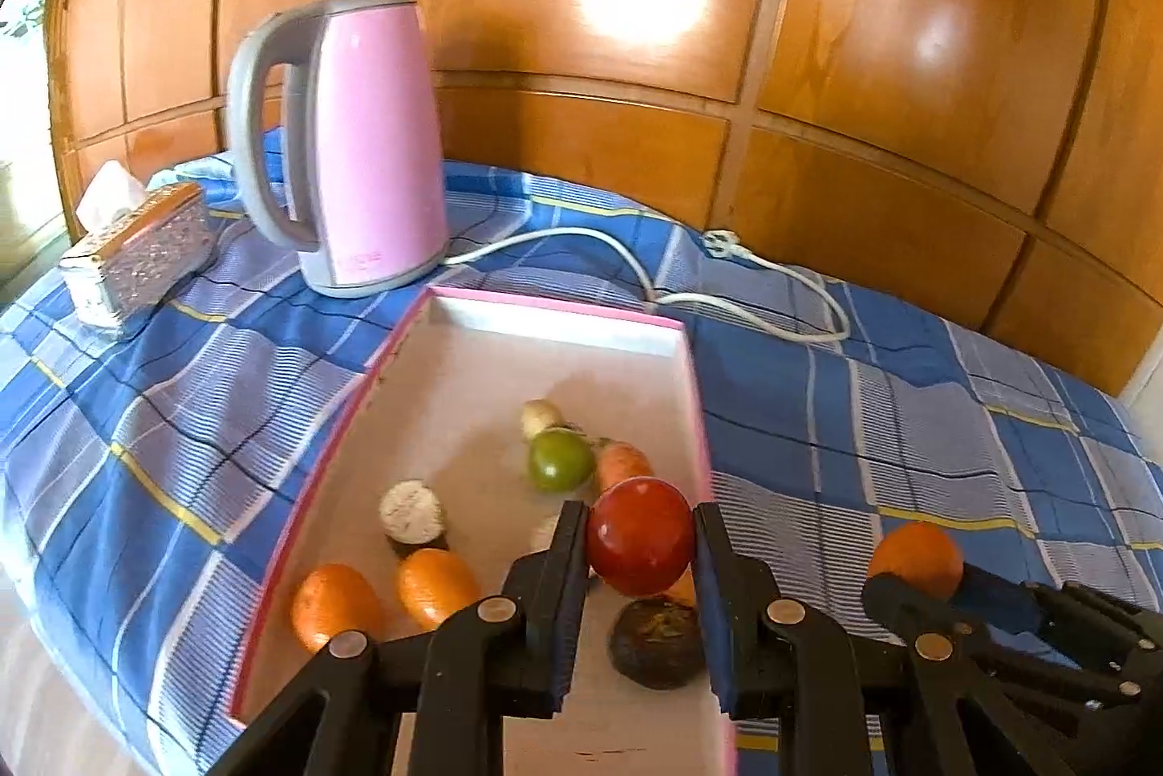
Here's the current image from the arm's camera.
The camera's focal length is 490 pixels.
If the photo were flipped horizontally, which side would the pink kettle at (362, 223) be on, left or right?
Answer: Right.
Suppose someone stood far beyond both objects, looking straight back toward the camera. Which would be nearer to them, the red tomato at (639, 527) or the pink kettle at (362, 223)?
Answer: The pink kettle.
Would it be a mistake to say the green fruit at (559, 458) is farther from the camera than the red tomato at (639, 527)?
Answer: No.
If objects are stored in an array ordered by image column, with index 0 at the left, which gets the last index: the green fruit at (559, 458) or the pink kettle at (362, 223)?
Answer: The green fruit.
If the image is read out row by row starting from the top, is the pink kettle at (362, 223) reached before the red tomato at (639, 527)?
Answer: Yes.
